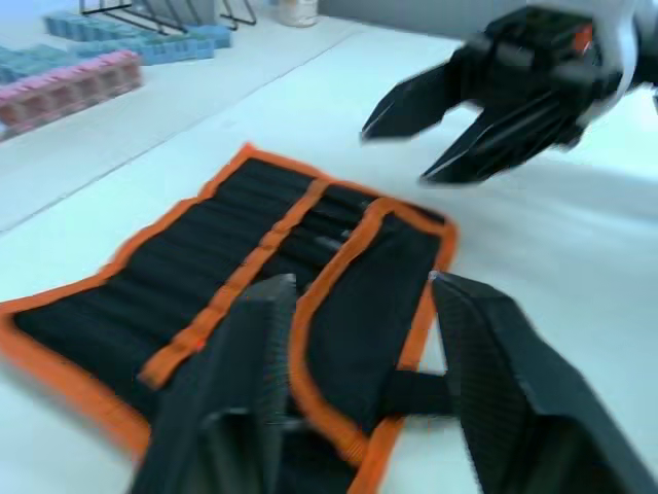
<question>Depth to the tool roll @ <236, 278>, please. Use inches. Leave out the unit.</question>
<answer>8.4</answer>
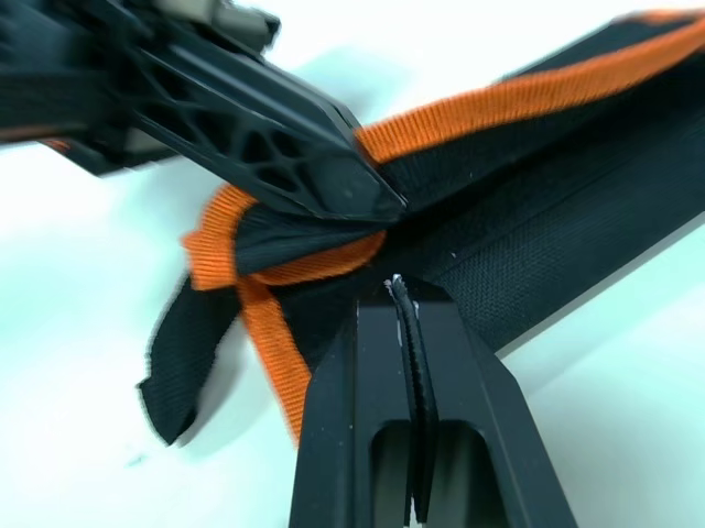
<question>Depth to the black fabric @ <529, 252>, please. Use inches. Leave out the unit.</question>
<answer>4.7</answer>
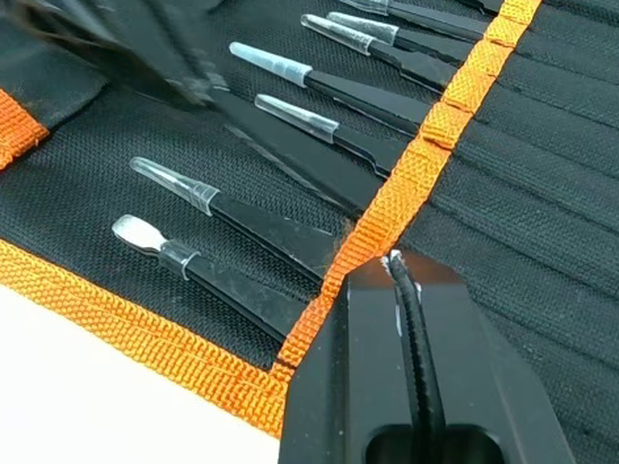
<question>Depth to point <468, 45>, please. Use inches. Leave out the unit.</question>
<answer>6.1</answer>
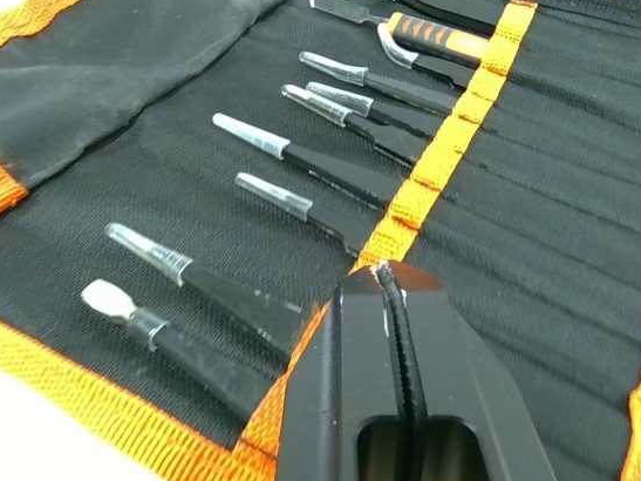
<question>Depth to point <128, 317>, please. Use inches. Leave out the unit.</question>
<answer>4.5</answer>
